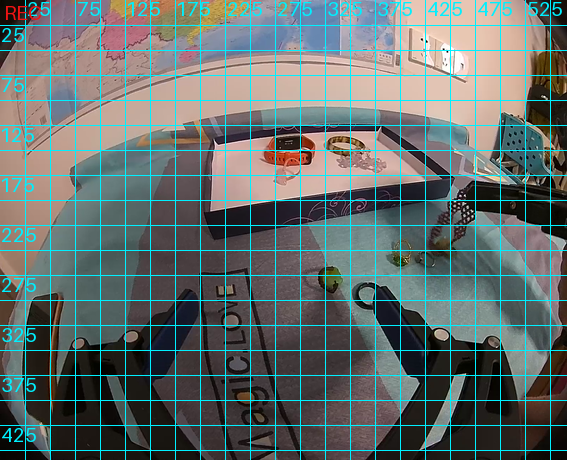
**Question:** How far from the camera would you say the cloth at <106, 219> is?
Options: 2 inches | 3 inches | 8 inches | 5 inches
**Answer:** 8 inches

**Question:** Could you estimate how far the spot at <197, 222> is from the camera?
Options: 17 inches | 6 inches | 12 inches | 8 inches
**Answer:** 8 inches

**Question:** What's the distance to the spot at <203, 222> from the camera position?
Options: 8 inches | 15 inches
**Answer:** 8 inches

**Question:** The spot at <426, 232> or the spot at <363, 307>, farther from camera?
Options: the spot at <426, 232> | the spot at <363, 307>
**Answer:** the spot at <426, 232>

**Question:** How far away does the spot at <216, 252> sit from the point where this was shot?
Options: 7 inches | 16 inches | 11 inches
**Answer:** 7 inches

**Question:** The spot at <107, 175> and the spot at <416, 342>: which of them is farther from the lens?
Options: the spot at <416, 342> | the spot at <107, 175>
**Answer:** the spot at <107, 175>

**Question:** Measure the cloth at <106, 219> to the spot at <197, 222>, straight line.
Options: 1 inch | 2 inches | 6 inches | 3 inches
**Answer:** 6 inches

